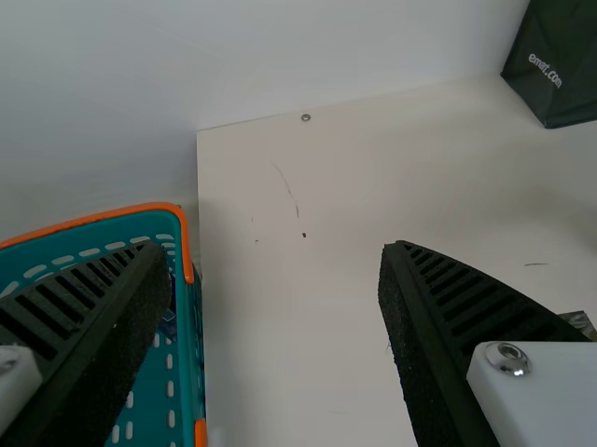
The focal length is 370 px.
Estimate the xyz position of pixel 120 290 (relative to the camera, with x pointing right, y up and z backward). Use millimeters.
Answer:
(-45, -18, -92)

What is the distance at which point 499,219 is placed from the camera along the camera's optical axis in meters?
0.424

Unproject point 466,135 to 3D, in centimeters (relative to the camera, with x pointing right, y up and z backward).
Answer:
(23.2, 11.4, -49.9)

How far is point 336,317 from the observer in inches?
14.97

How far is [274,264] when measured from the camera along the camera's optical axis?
1.381 ft

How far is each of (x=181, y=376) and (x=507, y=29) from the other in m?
0.594

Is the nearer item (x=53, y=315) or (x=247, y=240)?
(x=53, y=315)

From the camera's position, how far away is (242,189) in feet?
1.594

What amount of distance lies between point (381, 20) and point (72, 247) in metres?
0.486

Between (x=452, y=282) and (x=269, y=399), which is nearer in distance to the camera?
(x=452, y=282)

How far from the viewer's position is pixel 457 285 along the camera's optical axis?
0.092 m

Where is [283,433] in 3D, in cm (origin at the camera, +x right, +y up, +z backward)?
(-1.4, -19.5, -32.7)

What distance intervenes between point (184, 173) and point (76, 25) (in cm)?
26.4

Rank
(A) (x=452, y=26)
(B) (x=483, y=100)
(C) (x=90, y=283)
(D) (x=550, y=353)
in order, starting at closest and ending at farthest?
(D) (x=550, y=353)
(C) (x=90, y=283)
(A) (x=452, y=26)
(B) (x=483, y=100)

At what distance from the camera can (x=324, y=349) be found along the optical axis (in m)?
0.364

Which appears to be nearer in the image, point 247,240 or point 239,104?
point 247,240

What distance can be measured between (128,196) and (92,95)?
0.690 feet

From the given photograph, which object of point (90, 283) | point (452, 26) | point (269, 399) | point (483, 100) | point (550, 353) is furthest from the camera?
point (483, 100)

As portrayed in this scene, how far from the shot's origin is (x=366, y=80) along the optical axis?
0.535 metres

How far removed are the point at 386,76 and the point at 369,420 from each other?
0.450 metres

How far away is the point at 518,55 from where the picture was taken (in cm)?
51.8

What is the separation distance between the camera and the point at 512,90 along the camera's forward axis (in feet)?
1.763

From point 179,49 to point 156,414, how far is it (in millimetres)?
410
